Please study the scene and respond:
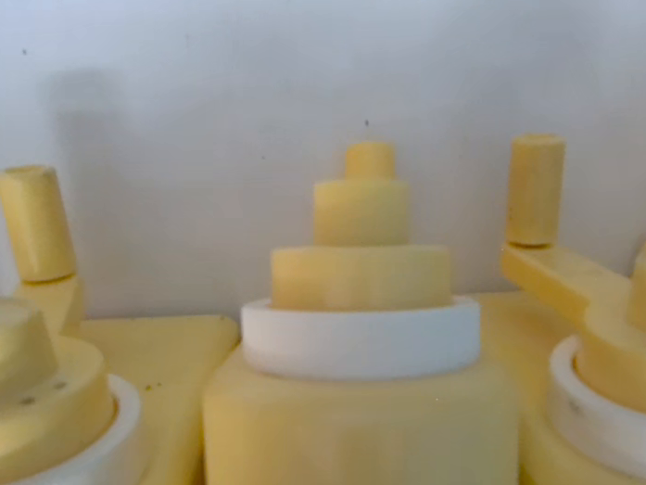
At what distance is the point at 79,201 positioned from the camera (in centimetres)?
14.8

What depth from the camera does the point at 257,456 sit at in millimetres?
79

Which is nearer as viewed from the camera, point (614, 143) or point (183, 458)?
point (183, 458)

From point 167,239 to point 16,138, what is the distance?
0.118ft

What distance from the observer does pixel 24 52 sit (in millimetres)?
141

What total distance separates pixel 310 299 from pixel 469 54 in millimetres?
77

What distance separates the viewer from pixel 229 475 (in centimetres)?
8.2

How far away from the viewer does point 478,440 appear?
0.255 ft

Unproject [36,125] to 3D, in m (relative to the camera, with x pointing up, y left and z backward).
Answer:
(0.022, 0.060, -0.144)

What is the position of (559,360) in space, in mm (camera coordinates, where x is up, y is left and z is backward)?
(-18, -39, -97)

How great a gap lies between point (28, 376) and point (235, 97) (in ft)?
0.246

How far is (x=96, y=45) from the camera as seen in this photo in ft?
0.459

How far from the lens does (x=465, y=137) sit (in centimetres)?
14.3

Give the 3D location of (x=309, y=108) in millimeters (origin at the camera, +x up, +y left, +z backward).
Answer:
(26, 2, -142)

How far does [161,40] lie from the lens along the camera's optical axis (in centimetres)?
13.9

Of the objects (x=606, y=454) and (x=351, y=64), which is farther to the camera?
(x=351, y=64)

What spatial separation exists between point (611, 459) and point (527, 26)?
0.295ft

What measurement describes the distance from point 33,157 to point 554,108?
0.115 metres

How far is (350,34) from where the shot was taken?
13.9 centimetres

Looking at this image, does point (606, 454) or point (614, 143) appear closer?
point (606, 454)

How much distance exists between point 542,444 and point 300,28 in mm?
93
